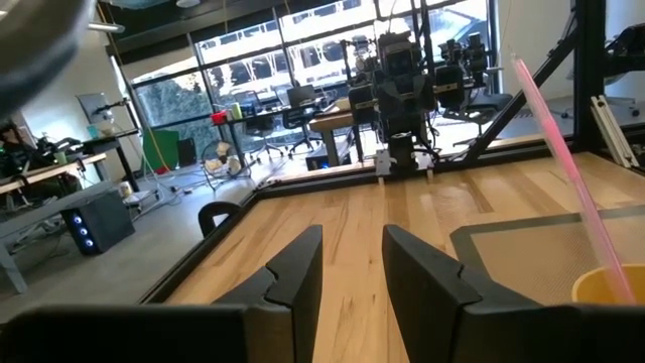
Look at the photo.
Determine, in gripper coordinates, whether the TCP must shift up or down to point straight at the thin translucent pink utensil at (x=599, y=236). Shift down.
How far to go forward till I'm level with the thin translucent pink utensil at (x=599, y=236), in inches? Close to 2.7 in.
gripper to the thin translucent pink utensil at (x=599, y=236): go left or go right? Right for the thin translucent pink utensil at (x=599, y=236).
